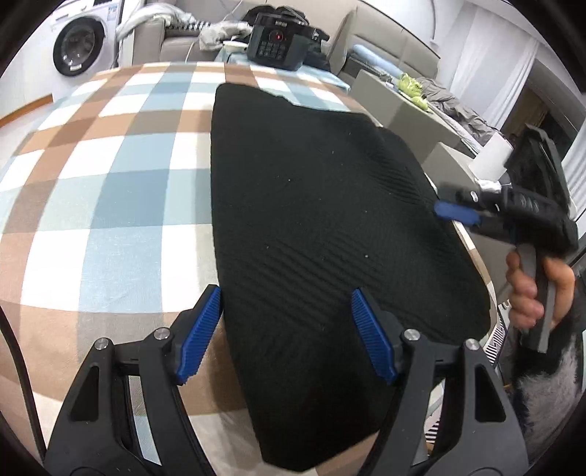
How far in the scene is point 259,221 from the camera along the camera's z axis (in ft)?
0.569

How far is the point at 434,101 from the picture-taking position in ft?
6.435

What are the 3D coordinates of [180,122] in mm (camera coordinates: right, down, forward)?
(-141, -144, 249)

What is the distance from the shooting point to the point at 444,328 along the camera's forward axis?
0.154 metres

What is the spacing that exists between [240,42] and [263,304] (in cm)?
162.3

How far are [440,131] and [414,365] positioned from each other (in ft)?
3.643

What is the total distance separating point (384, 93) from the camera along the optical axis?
2.551ft

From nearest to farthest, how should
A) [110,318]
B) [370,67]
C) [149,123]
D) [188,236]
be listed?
[110,318] < [188,236] < [149,123] < [370,67]

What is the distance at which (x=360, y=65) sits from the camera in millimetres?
2166

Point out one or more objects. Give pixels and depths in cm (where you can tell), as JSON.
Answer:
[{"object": "washer", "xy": [79, 46]}, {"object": "black garment", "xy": [311, 220]}, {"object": "checked cloth", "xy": [110, 190], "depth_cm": 16.1}, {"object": "black cooker", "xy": [275, 44], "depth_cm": 77.7}]

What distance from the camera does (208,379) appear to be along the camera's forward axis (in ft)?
0.360

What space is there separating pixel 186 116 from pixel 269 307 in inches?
10.68

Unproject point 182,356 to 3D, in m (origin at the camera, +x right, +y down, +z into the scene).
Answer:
(-0.037, 0.045, 0.065)

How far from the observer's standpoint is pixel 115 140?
0.199 m

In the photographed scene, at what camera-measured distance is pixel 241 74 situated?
430 millimetres

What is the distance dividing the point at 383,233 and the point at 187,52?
1.761 metres

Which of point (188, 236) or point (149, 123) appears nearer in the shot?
point (188, 236)

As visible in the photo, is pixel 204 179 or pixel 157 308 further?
pixel 204 179
